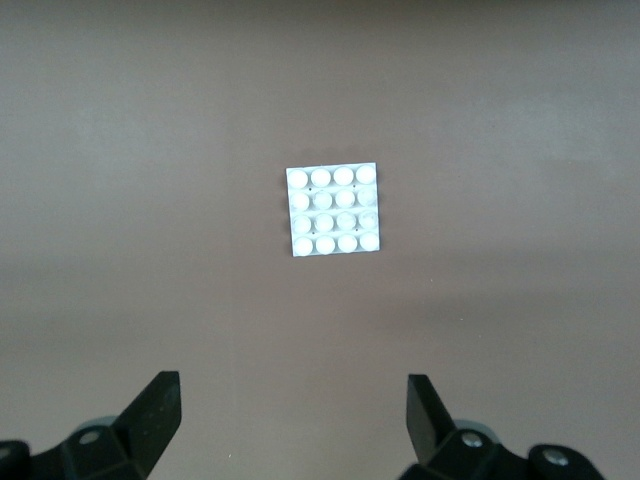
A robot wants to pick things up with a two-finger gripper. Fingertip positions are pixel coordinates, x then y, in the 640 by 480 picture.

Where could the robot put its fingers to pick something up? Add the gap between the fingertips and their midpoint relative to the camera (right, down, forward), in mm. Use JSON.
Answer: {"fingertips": [[341, 191], [390, 202]], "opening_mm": 73, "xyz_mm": [62, -64, 555]}

